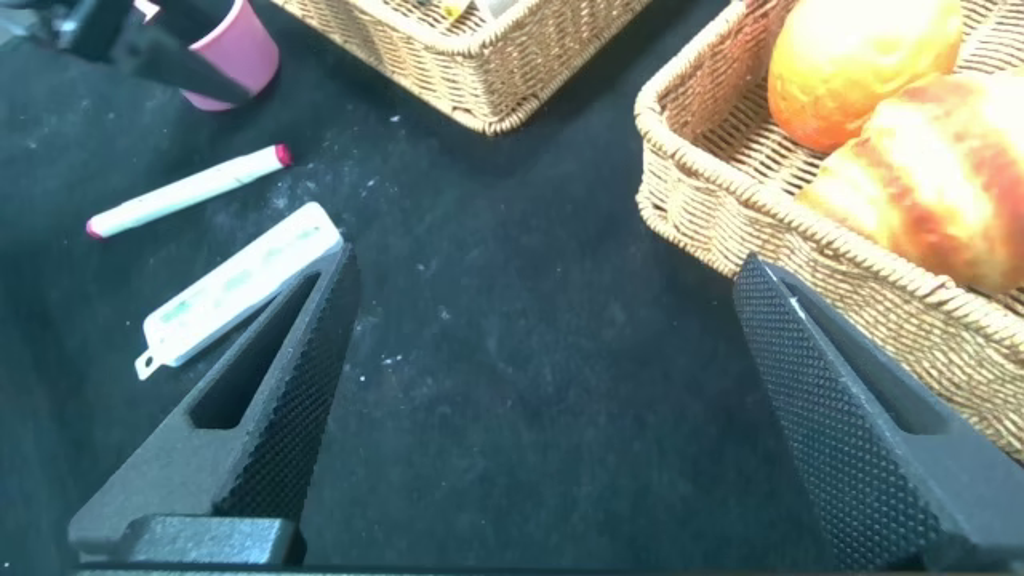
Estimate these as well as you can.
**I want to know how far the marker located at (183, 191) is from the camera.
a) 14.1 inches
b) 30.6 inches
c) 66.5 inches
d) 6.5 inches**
a

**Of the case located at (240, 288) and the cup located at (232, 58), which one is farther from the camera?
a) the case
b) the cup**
b

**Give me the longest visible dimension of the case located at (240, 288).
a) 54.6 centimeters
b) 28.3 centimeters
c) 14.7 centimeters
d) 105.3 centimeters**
c

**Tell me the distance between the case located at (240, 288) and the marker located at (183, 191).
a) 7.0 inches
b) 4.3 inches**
b

